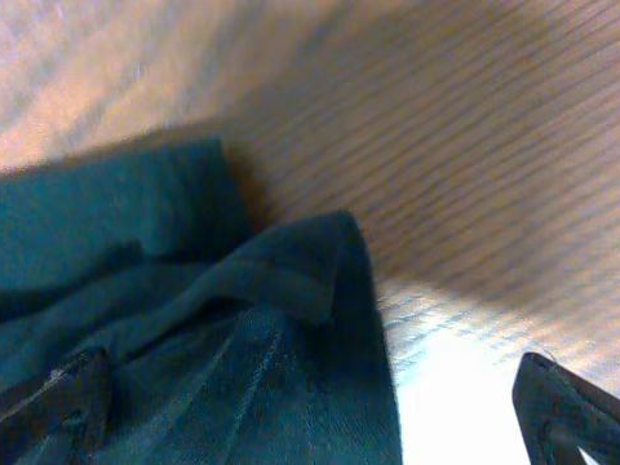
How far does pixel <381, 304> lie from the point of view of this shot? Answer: 5.2 inches.
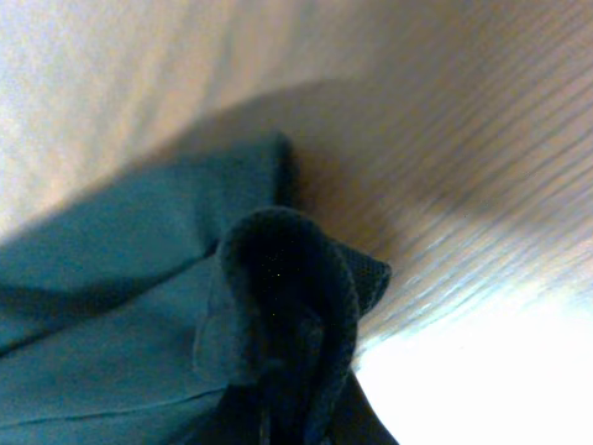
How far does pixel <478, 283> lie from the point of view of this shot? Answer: 5.1 inches.
